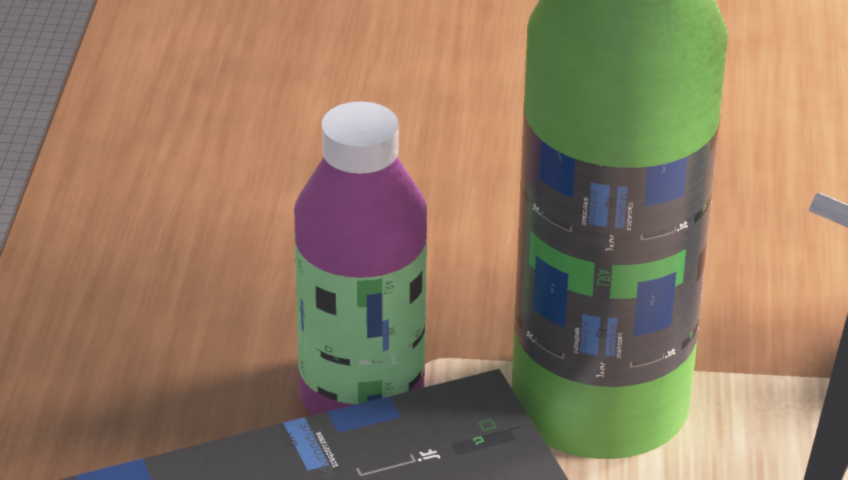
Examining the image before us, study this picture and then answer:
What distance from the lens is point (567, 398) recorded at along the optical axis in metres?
1.016

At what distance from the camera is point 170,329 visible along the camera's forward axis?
1095 millimetres

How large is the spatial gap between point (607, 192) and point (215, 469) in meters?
0.192

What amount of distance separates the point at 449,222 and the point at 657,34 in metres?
0.264

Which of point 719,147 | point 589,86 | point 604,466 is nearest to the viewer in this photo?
point 589,86

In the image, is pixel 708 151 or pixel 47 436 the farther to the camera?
pixel 47 436

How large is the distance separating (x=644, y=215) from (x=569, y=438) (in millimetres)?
121

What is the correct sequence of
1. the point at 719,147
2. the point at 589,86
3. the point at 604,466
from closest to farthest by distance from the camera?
the point at 589,86
the point at 604,466
the point at 719,147

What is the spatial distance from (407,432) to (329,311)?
5.8 centimetres

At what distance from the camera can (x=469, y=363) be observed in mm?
1078

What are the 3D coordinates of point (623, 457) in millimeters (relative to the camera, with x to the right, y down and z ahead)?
(82, 90, 1032)

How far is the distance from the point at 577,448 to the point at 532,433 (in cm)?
3.0

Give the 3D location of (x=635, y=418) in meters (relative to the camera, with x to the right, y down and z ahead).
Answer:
(0.086, 0.073, 1.020)

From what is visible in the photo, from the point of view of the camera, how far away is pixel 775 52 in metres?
1.269

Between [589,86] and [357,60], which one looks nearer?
[589,86]

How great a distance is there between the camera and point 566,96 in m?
0.929

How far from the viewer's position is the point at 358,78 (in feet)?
4.092

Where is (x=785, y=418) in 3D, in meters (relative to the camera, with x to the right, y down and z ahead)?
(0.152, 0.075, 1.053)

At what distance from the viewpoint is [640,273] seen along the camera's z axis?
972 mm

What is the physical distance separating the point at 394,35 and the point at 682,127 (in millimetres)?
367

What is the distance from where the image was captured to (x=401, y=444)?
1004 millimetres

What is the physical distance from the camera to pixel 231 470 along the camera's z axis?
0.991 meters

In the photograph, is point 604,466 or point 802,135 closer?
point 604,466
